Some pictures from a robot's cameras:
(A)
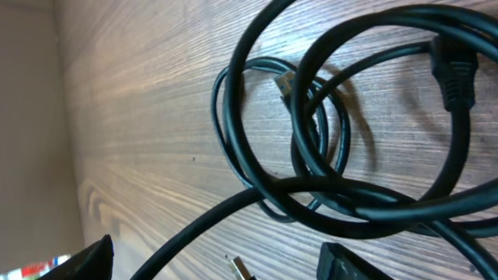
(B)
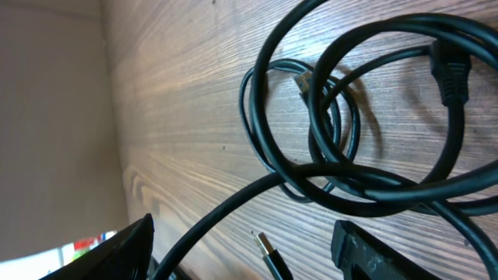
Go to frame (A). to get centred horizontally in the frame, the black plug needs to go left.
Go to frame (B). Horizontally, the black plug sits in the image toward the right.
